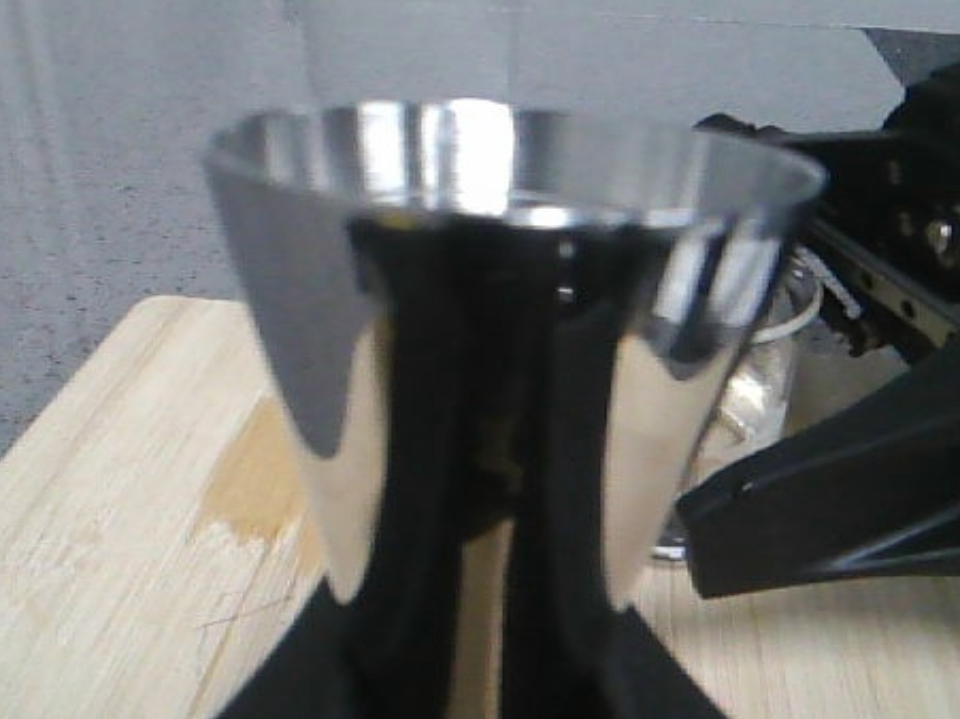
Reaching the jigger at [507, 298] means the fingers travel 0 inches right, 2 inches up and 2 inches back.
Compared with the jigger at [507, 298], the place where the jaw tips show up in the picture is lower.
